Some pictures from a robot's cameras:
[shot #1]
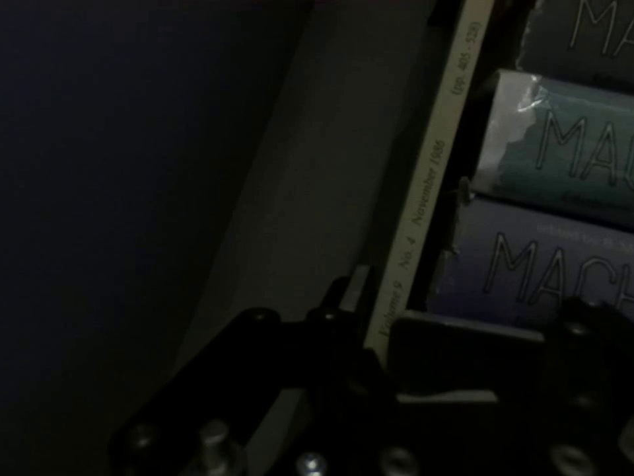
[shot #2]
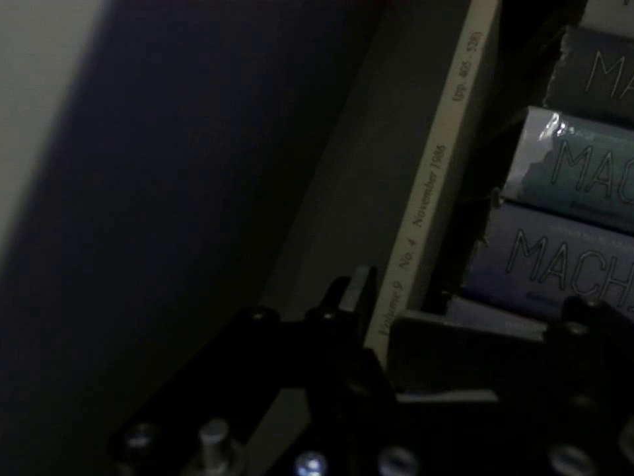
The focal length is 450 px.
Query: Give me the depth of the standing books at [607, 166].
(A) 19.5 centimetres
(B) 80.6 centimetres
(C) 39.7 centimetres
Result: A
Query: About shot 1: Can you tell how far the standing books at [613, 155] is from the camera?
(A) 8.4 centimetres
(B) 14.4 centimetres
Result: B
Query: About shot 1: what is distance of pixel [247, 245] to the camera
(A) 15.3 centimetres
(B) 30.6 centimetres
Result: B
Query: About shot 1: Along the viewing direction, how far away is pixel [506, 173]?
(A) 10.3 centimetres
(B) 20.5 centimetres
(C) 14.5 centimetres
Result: C
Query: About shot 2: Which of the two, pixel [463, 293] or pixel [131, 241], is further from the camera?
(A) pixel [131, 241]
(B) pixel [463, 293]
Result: B
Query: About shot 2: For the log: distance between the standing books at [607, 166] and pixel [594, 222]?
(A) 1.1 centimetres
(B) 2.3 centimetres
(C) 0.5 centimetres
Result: B
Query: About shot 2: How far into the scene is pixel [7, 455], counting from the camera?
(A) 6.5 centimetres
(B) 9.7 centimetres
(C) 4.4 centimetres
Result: B
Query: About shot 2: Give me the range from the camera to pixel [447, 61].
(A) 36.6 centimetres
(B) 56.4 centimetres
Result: A
